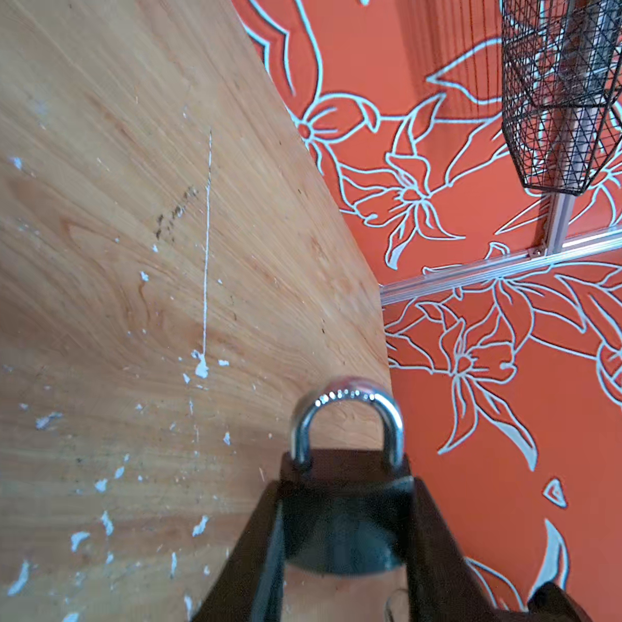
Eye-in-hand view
Ignore everything else; how wide is the dark padlock seen at (345, 491)? (in cm)
=> 3.2 cm
Find the real distance, not the image one, between the dark padlock seen at (345, 491) and the silver shackle seen at (358, 390). (in cm)
=> 2.3 cm
